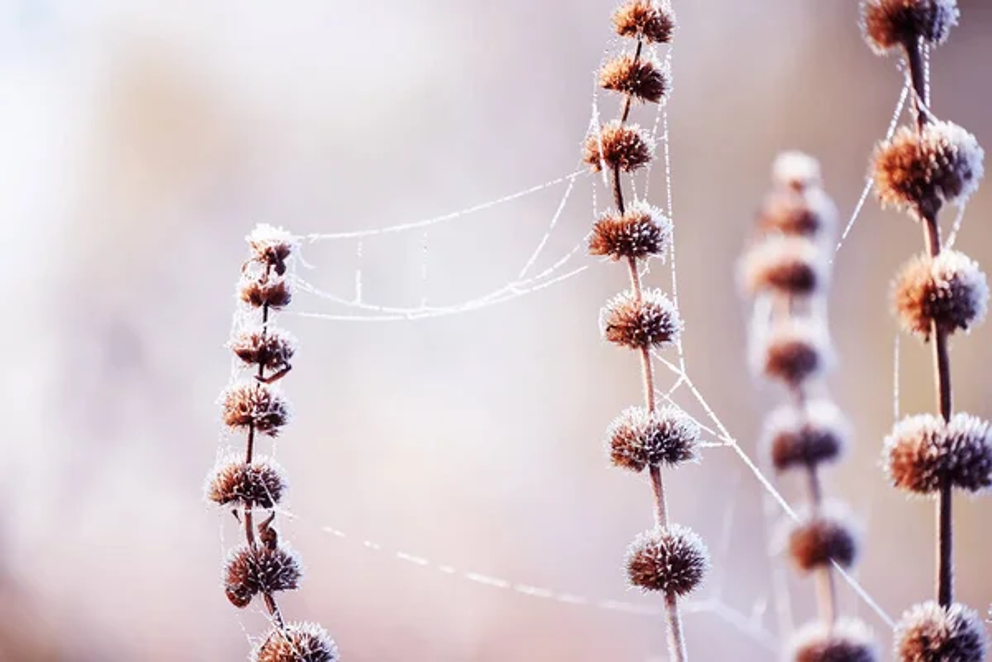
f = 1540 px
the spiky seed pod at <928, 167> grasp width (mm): 20
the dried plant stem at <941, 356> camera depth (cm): 26.5
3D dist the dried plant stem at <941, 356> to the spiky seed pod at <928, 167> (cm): 3.3
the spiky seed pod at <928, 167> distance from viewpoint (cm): 26.6
